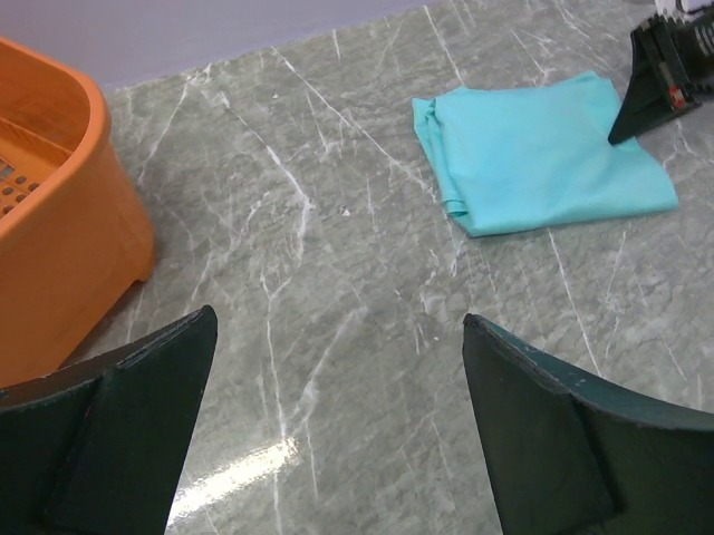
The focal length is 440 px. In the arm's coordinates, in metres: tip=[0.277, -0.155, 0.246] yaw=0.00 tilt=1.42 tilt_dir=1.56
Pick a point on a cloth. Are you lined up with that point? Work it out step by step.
Cloth: at (524, 161)
Spot straight below the gripper: (333, 440)
Error right in the picture ≈ 0.195 m
Error up in the picture ≈ 0.282 m
Picture right, in the arm's axes = (cos(yaw), sin(yaw)) = (cos(0.00), sin(0.00)) = (1.000, 0.000)
Picture up, in the arm's axes = (-sin(yaw), cos(yaw)) = (0.000, 1.000)
Move = error right * picture right + error up * picture up = 0.195 * (1.000, 0.000) + 0.282 * (0.000, 1.000) = (0.195, 0.282) m
Goal = tip + move = (0.277, -0.155) + (0.195, 0.282) = (0.472, 0.127) m
Length of the move = sqrt(0.195^2 + 0.282^2) = 0.343 m
Lined up (within 0.02 m)? 0.343 >= 0.02, so no
